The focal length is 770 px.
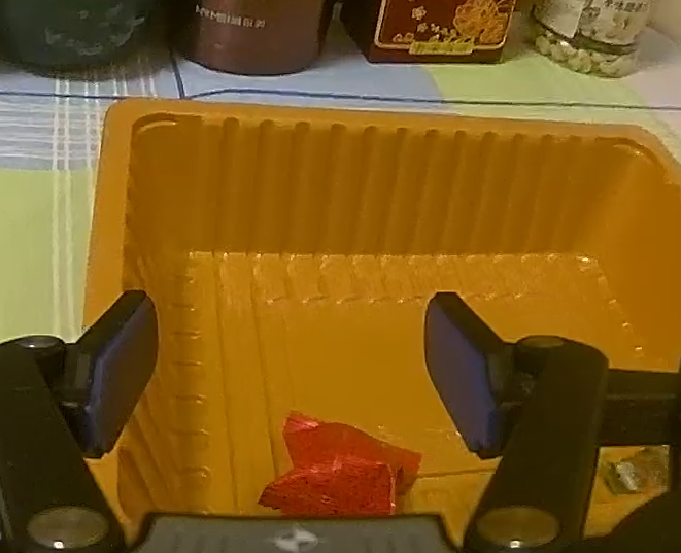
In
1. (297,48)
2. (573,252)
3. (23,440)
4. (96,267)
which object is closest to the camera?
(23,440)

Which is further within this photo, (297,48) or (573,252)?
(297,48)

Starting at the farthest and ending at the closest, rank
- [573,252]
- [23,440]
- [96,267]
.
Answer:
[573,252] > [96,267] > [23,440]

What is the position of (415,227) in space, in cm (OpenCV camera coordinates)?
(3.5, -2.3, 36.2)

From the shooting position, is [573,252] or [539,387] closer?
[539,387]

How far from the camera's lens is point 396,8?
1.576 ft

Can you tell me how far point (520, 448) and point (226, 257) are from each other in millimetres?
275

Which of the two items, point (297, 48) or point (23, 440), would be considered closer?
point (23, 440)

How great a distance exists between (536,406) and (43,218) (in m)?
0.297

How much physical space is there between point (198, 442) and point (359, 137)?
5.81 inches

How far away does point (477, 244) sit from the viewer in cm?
37.5

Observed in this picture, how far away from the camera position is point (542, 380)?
0.314 ft

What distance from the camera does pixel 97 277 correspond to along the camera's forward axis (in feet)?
0.771

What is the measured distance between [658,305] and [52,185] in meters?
0.296

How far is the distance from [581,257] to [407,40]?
8.01 inches

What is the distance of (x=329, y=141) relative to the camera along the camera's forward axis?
0.330 metres

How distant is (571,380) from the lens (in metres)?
0.095

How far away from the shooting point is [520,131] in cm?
35.2

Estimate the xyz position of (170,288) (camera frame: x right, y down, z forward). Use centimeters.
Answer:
(-7.1, 0.6, 32.1)

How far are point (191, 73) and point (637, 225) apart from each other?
0.912 ft

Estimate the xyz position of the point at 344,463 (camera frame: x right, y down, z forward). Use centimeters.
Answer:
(0.2, 5.8, 23.1)

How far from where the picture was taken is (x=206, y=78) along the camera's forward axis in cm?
45.7

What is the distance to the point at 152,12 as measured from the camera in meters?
0.436
